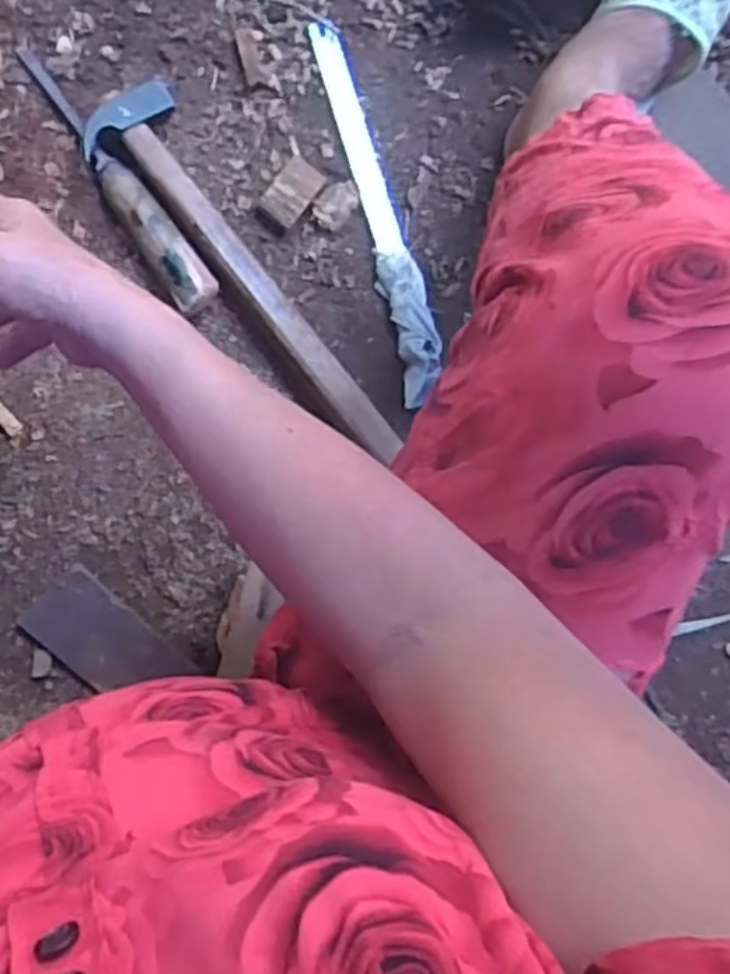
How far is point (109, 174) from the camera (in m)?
0.572
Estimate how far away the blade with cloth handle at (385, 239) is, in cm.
62.2
